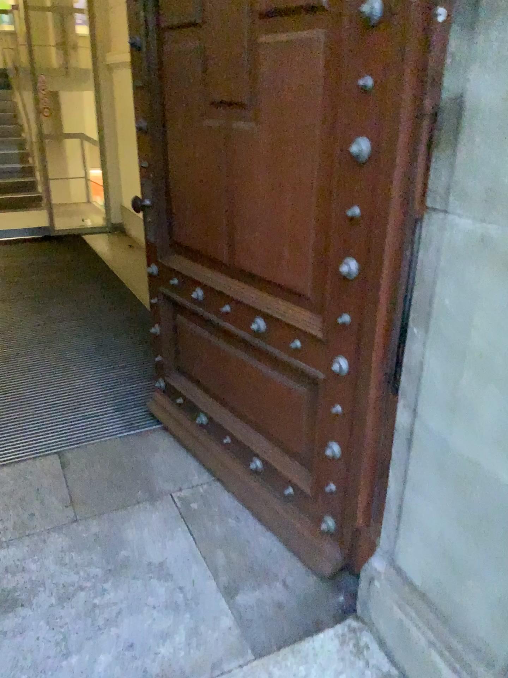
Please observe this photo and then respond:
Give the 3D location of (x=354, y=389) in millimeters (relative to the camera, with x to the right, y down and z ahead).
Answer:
(296, 168, 1637)

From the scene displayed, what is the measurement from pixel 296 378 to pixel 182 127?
3.38ft

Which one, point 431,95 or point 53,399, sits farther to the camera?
point 53,399

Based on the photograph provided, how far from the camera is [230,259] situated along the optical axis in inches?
80.5

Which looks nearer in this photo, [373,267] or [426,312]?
[426,312]

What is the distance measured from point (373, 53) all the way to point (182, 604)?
1676mm

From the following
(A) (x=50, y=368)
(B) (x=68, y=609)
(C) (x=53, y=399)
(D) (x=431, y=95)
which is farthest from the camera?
(A) (x=50, y=368)

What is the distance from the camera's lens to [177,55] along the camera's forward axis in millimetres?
2025

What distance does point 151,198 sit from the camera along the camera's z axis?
2342 millimetres

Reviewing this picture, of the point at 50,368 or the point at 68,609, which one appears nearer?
the point at 68,609

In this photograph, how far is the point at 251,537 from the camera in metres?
2.07

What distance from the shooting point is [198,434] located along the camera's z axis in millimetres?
2508

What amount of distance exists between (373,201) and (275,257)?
47 centimetres

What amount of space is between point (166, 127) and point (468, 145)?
1.37m

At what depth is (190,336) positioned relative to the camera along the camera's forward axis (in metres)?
2.45

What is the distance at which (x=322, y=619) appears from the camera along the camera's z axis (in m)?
1.76

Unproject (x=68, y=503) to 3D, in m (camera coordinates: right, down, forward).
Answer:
(-0.73, 0.68, 2.22)

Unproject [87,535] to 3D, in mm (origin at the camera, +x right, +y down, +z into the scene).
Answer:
(-608, 746, 2062)

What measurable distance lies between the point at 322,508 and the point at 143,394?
1.43 m

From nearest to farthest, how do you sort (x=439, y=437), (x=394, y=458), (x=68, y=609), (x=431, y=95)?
1. (x=431, y=95)
2. (x=439, y=437)
3. (x=394, y=458)
4. (x=68, y=609)

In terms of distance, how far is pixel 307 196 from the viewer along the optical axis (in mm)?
1621

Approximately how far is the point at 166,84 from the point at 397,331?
1328 mm

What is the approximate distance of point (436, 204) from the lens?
126 centimetres
